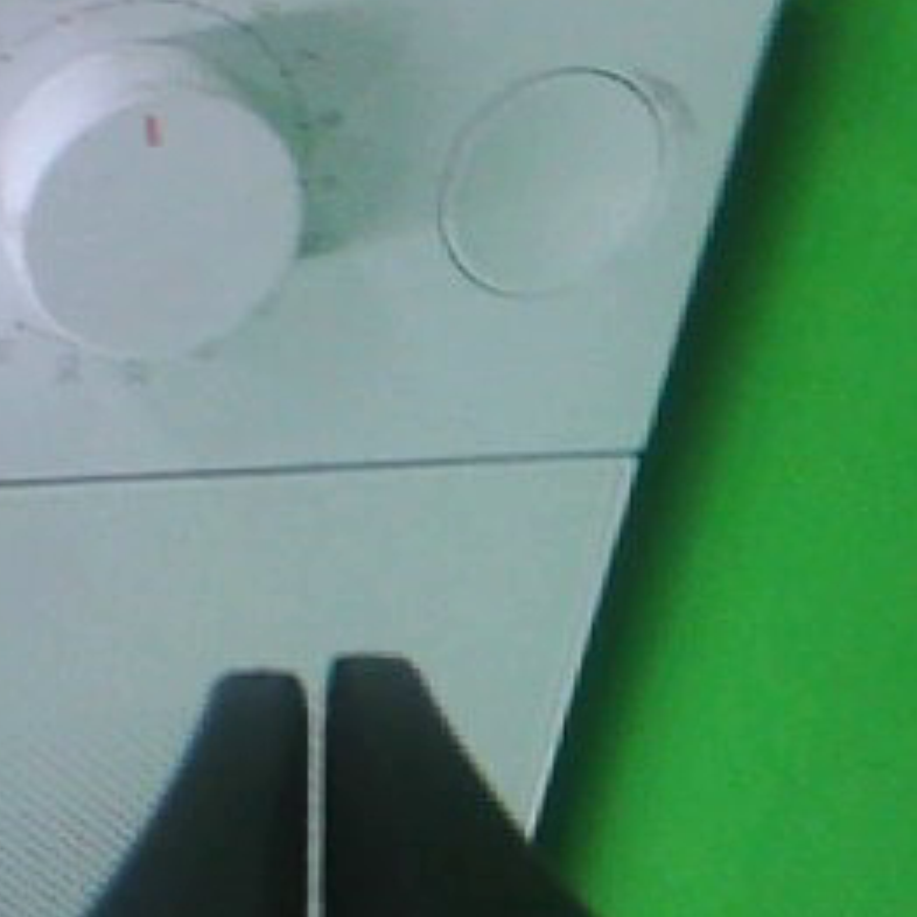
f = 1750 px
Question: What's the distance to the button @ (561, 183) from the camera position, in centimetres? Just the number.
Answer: 24.2

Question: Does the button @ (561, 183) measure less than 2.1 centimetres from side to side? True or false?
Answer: false

